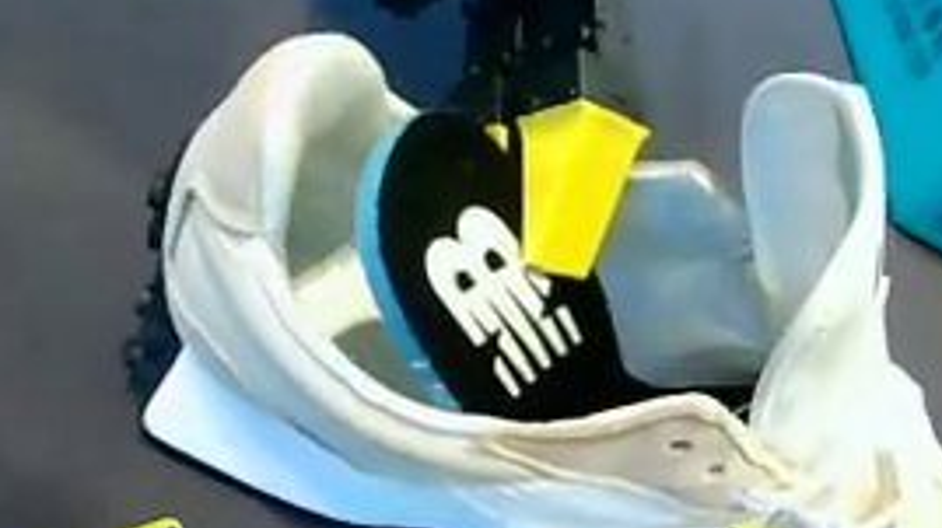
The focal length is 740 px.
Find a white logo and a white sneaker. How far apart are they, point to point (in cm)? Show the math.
White logo: pixel (495, 298), depth: about 15.8 cm
White sneaker: pixel (292, 389), depth: about 15.1 cm
Offset in the image plane: about 4.7 cm
Depth offset = 15.8 - 15.1 = 0.7 cm
Distance = sqrt(offset in the image plane^2 + depth offset^2) = sqrt(4.7^2 + 0.7^2) = 4.8 cm
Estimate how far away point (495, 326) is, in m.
0.157
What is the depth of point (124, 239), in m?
0.240
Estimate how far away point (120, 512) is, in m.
0.192
